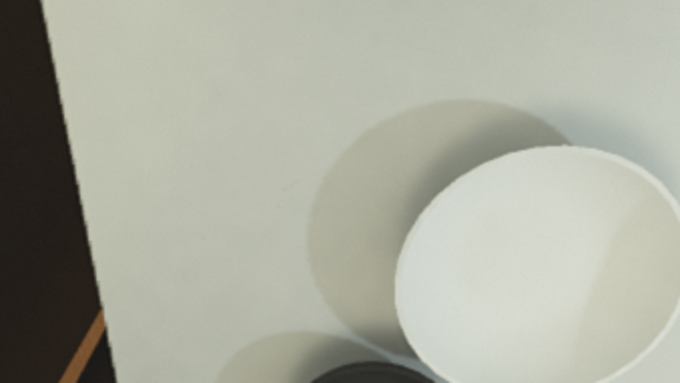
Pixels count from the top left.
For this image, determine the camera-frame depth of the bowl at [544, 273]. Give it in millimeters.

378 millimeters.

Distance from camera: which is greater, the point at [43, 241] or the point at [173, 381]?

The point at [43, 241].

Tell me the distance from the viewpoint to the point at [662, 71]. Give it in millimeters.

342 millimeters.

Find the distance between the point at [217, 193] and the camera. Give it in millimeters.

361 millimeters.

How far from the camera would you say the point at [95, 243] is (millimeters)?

370 millimeters.

